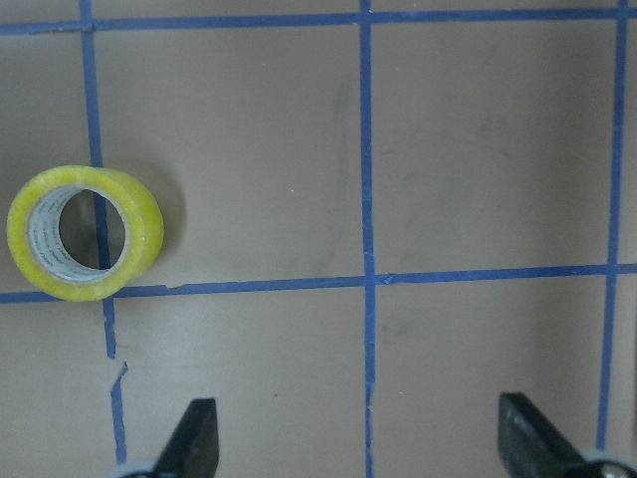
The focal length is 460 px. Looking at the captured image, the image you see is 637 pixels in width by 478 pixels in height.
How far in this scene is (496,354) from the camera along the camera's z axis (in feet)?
1.510

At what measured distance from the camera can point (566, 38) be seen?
423 mm

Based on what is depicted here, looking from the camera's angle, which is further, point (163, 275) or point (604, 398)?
point (604, 398)

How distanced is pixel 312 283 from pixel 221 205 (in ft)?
0.367

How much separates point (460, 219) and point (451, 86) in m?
0.123

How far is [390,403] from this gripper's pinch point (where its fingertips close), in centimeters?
32.5

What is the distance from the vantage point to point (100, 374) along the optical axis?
44.2 centimetres

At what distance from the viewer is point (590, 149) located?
43.8 cm

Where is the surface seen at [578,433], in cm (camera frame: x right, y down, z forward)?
(26.7, 20.1, 47.7)

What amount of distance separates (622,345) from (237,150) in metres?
0.427

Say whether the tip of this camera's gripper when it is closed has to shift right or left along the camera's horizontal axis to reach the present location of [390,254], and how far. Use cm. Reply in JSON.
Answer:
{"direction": "right", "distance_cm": 5.5}

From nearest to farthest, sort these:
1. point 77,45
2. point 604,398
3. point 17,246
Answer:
point 17,246 < point 77,45 < point 604,398

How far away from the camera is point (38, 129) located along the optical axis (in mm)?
411

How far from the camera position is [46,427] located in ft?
1.463

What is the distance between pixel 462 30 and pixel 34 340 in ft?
1.605

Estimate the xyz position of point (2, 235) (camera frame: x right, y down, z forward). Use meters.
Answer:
(-0.292, -0.003, 0.423)

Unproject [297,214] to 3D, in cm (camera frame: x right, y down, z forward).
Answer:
(-2.2, -2.3, 43.2)

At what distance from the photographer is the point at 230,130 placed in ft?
1.376

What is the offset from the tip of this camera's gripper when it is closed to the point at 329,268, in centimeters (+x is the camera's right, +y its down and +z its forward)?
(-0.3, -3.0, 28.0)

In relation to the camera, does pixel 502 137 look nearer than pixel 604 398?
Yes

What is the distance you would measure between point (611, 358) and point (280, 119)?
1.335 feet

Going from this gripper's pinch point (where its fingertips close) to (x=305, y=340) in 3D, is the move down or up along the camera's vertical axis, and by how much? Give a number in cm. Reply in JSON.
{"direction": "down", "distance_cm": 4.0}

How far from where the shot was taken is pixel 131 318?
0.437 metres

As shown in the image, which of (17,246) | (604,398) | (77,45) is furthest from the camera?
(604,398)

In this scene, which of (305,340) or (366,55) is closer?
(366,55)

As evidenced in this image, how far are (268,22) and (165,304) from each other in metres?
0.273

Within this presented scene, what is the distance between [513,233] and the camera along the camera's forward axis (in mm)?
445
